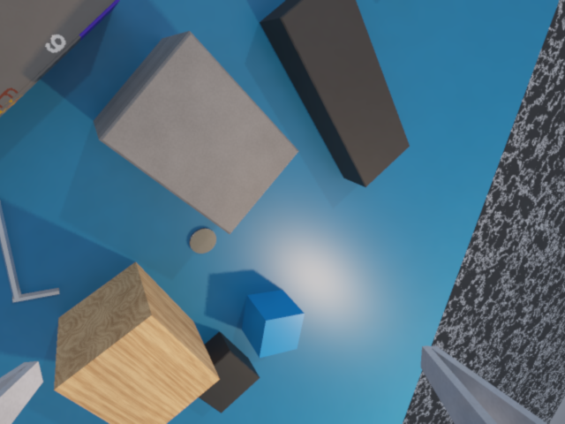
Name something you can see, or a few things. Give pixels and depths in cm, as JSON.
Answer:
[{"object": "coin", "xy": [202, 240], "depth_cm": 23.0}, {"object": "hex key", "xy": [10, 258], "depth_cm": 17.5}, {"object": "block", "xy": [195, 132], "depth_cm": 15.0}]

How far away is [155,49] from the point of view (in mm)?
169

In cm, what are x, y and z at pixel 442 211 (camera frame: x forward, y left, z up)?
(35.3, -15.5, 0.0)

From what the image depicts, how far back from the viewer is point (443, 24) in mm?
269

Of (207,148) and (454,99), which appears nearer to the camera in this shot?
(207,148)

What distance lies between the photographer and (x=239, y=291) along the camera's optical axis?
10.38 inches

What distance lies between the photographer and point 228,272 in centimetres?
25.2

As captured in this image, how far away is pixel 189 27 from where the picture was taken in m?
0.183

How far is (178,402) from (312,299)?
0.142 metres

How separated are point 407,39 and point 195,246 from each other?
210mm

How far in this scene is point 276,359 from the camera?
31.2 cm

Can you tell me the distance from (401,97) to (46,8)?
23.2 cm

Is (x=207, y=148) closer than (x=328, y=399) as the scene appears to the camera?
Yes

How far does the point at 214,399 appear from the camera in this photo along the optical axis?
0.258 meters

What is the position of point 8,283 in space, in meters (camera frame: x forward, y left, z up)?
(0.182, 0.151, -0.040)

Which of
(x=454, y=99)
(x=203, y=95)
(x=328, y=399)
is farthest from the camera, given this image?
(x=328, y=399)

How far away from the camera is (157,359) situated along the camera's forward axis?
18.0 cm

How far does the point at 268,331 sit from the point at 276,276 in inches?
1.77
